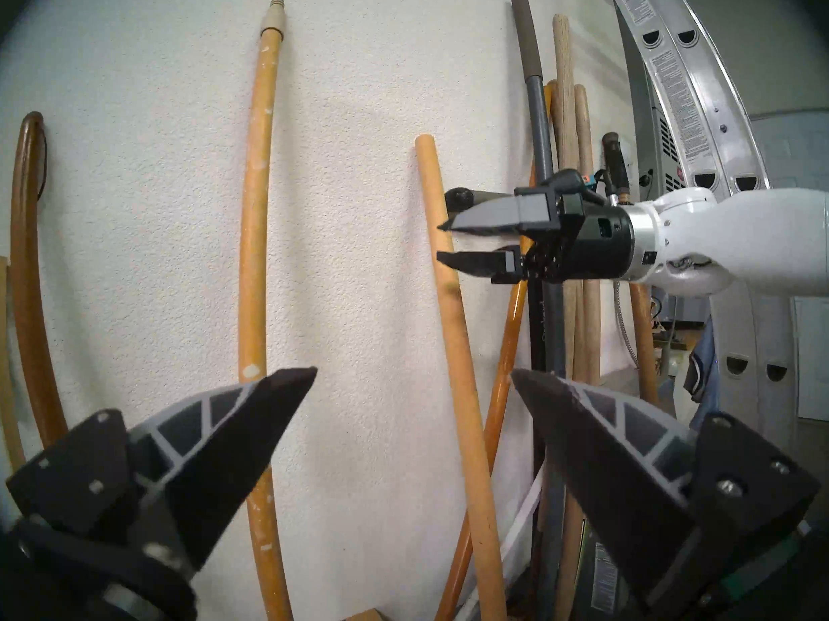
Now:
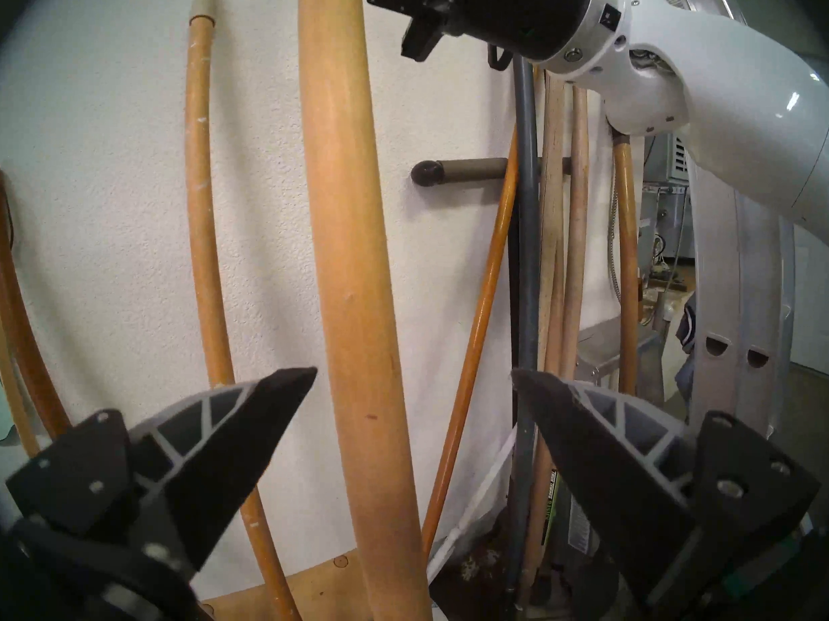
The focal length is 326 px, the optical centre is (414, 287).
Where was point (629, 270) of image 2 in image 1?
[642, 307]
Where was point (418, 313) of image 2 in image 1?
[442, 339]
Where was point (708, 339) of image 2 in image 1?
[728, 359]
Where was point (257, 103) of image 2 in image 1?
[311, 117]
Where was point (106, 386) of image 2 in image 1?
[107, 376]
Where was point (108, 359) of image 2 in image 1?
[115, 345]
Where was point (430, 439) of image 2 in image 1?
[448, 486]
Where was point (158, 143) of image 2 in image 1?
[215, 134]
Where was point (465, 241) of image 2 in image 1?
hidden
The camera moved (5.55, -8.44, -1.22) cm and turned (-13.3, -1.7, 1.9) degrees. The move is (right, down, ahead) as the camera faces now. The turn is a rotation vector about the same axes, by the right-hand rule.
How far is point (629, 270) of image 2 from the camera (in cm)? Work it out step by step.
Match in image 1: (642, 307)
Lens distortion: too large to triangulate
Depth ≈ 62.4 cm
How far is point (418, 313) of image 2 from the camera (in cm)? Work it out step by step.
Match in image 1: (442, 339)
Lens distortion: small
With the camera's turn undone = (442, 339) rotated by (13.3, 1.7, -1.9) degrees = (452, 262)
Shift in y = 262 − 313 = -51 px
Pixels from centre = 262 − 287 = -25 px
Depth = (focal length × move down − pixels from centre × move ahead) ÷ shift = (326 × (-8.44) − (-25) × (-1.22)) ÷ (-51) = (-2751.44 − 30.5) ÷ (-51) = -2781.94 ÷ (-51) = 54.5 cm
